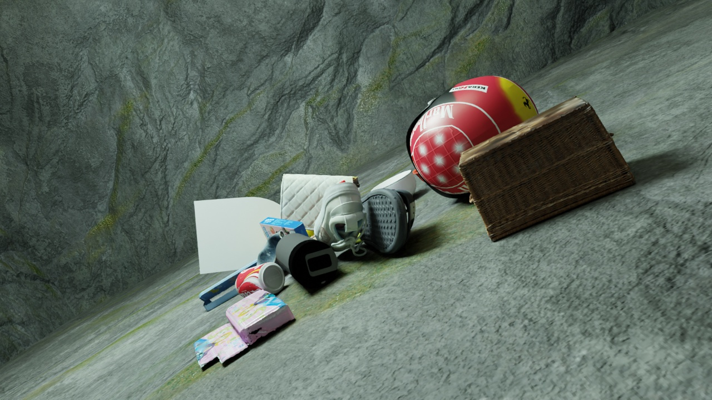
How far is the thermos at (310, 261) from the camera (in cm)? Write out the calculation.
Edge pixels: (283, 236), (331, 279)
Physical span across the view ≈ 12.5 cm
Span in pixels = √((331 - 283)² + (279 - 236)²) = 64 px
Focal length ≈ 510 px
Depth = focal length × physical span / span in pixels = 510 × 12.5 / 64 = 99.6 cm
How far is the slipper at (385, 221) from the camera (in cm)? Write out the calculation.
Edge pixels: (388, 188), (388, 255)
Physical span across the view ≈ 11.8 cm
Span in pixels = 255 - 188 = 67 px
Depth = focal length × physical span / span in pixels = 510 × 11.8 / 67 = 89.8 cm
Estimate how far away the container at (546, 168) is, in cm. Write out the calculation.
Edge pixels: (471, 197), (612, 134)
Physical span across the view ≈ 20.6 cm
Span in pixels = √((612 - 471)² + (197 - 134)²) = 154 px
Depth = focal length × physical span / span in pixels = 510 × 20.6 / 154 = 68.2 cm
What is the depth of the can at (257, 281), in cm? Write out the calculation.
Edge pixels: (235, 282), (285, 277)
Physical span across the view ≈ 10.2 cm
Span in pixels = √((285 - 235)² + (282 - 277)²) = 50 px
Depth = focal length × physical span / span in pixels = 510 × 10.2 / 50 = 104.0 cm
